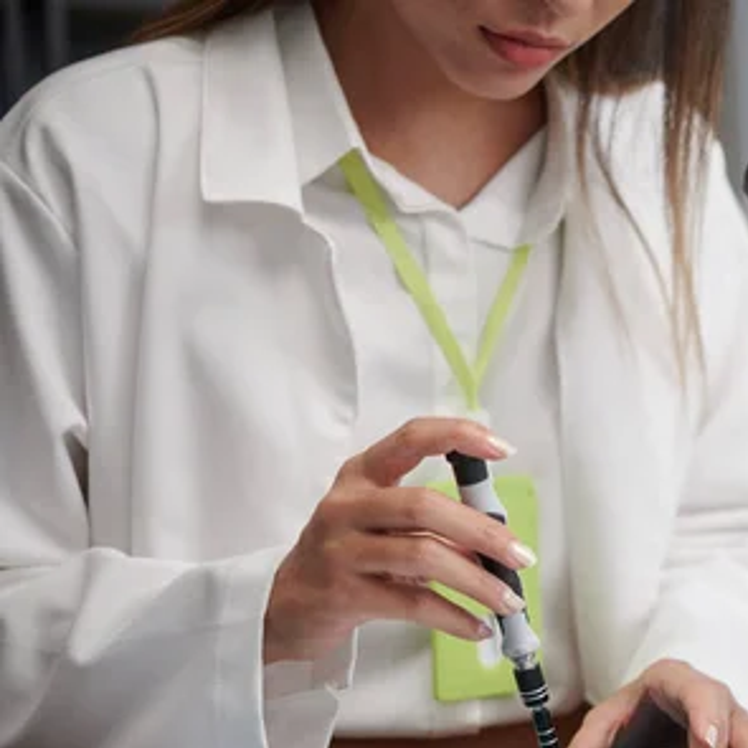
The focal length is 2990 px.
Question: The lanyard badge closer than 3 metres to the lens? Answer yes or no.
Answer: Yes.

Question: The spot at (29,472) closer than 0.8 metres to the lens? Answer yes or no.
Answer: No.

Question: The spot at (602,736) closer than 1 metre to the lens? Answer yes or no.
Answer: No.

